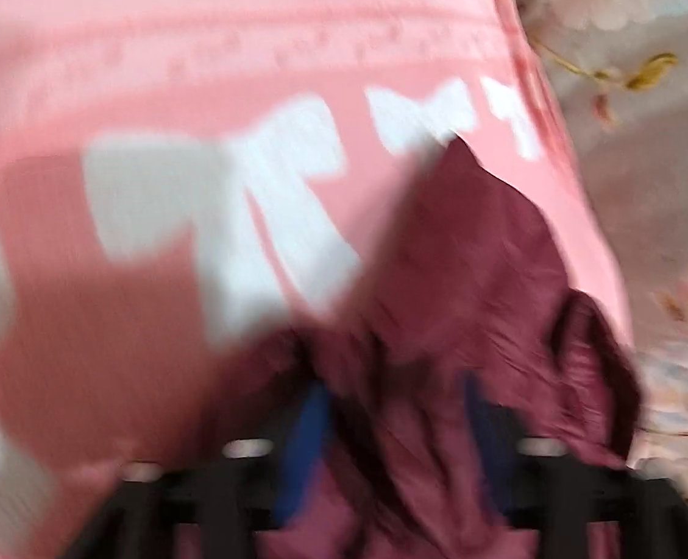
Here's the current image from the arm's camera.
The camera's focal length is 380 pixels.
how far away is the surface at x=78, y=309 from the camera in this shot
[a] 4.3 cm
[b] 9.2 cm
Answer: [b]
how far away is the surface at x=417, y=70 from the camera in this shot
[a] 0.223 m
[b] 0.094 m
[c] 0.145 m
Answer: [a]
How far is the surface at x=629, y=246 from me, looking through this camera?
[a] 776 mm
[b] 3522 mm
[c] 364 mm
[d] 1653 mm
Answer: [c]
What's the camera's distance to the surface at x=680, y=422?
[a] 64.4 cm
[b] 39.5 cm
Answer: [b]
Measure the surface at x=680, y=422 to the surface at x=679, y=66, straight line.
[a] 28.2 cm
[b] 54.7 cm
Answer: [b]
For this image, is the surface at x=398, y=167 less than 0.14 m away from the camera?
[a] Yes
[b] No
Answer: [b]
